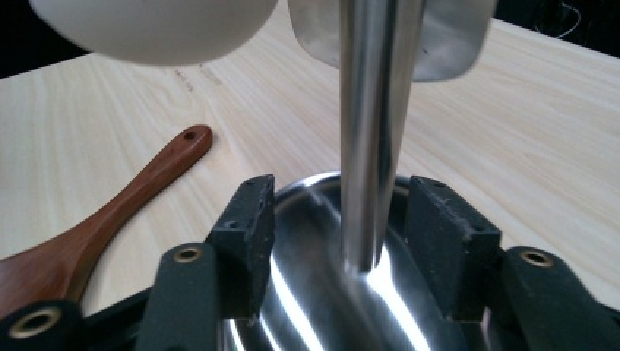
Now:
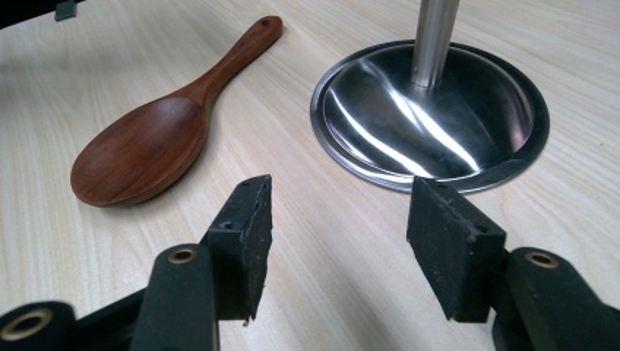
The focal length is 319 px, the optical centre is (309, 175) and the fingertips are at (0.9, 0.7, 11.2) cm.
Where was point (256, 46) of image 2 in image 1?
[172, 168]
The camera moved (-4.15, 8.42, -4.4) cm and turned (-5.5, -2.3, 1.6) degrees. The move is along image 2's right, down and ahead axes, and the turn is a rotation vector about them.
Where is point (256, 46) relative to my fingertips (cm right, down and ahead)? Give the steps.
In image 1: (172, 168)
Lens distortion: small
With the camera's turn undone = (172, 168) rotated by (5.5, 2.3, -1.6) degrees = (186, 141)
Shift in y = 141 - 46 = 95 px
Pixels from centre = 141 - 175 = -34 px
Depth = (focal length · move down - pixels from centre · move ahead) / shift = (319 · 8.42 - (-34) · (-4.4)) / 95 = (2685.98 - 149.6) / 95 = 2536.38 / 95 = 26.7 cm
Right of the camera = (x - centre x) · depth / focal length = (256 - 309) · 26.7 / 319 = -4.4 cm
Down from the camera = (y - centre y) · depth / focal length = (46 - 175) · 26.7 / 319 = -10.8 cm
Offset = (right, down, depth) - fingertips = (-4.4, -10.8, 26.7) - (0.9, 0.7, 11.2) = (-5.3, -11.5, 15.5) cm
Between the fingers? no
